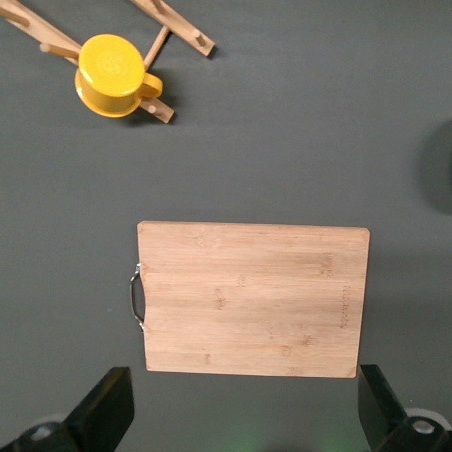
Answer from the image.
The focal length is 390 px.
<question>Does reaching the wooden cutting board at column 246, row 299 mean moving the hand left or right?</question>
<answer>The wooden cutting board at column 246, row 299? left.</answer>
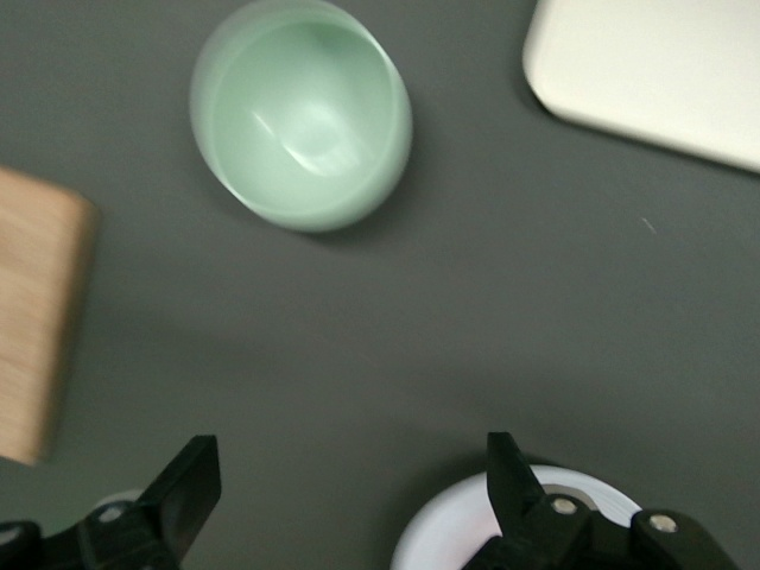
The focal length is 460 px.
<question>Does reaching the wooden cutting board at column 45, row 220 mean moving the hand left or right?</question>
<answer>The wooden cutting board at column 45, row 220? left.</answer>
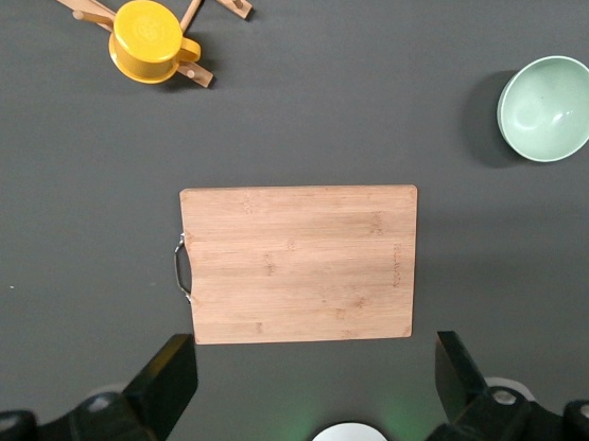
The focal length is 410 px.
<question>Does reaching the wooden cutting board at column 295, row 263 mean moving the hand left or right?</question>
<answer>The wooden cutting board at column 295, row 263? left.</answer>
